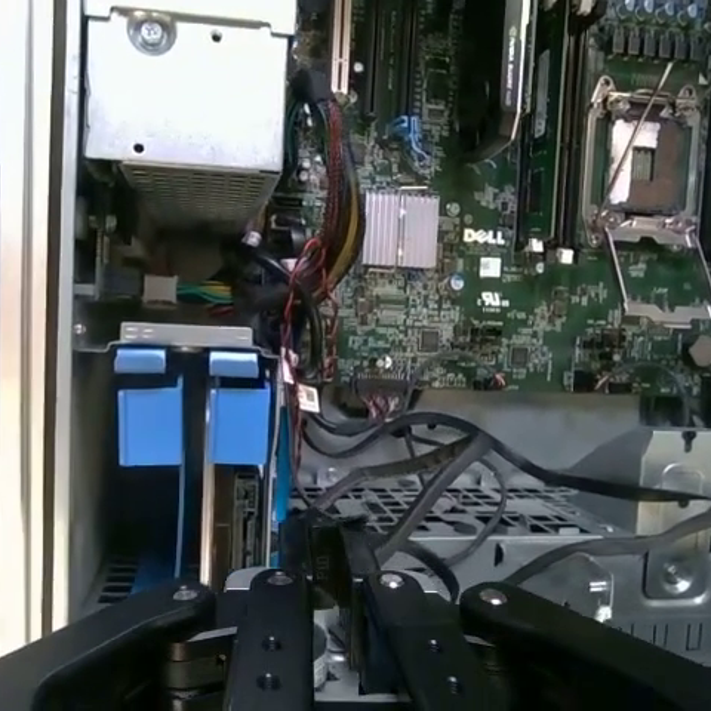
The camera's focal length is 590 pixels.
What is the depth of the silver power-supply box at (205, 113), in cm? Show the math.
Actual size: about 6.2 cm
Opposite edges: (85, 111), (285, 115)
Size in the image = sqrt((285 - 85)^2 + (115 - 111)^2) = 200 px
Distance from the camera = focal length * actual size / size in the image = 590 * 6.2 / 200 = 18.3 cm
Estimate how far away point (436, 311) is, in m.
0.35
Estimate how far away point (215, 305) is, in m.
0.28
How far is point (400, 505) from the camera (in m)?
0.33
